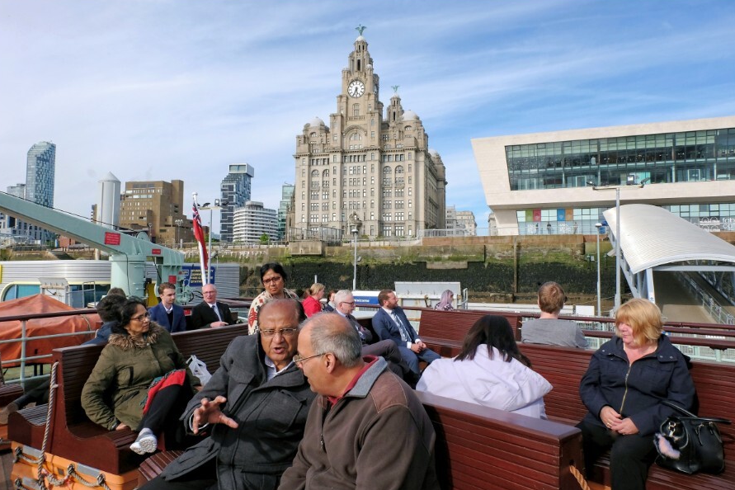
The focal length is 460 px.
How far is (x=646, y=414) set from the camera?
2.66 metres

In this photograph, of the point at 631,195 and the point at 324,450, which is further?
the point at 631,195

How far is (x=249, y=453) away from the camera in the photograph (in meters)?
2.56

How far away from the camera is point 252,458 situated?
8.40 feet

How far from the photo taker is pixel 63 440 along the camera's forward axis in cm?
340

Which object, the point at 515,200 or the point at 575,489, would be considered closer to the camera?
the point at 575,489

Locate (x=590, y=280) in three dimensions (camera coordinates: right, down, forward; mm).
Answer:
(16806, 2655, 34703)

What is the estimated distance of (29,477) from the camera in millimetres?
3592

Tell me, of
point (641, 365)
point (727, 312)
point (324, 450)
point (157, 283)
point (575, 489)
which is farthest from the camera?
point (727, 312)

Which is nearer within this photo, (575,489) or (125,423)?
(575,489)

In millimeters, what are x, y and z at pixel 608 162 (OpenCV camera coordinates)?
(22085, -7589, 42169)

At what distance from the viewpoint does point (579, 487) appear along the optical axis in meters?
1.85

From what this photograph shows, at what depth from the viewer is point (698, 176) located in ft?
133

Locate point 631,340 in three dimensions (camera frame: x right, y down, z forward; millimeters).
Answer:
(1680, 607, 2926)

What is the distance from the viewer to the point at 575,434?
182cm

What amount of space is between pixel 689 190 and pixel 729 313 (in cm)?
2751

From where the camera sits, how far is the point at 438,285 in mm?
22793

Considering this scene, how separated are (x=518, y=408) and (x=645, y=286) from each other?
68.8 ft

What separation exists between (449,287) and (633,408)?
20.8 m

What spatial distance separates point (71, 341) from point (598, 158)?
146 feet

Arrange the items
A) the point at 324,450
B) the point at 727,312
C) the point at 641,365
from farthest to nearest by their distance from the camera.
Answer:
1. the point at 727,312
2. the point at 641,365
3. the point at 324,450

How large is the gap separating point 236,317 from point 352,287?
3355cm

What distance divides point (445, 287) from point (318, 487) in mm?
21295
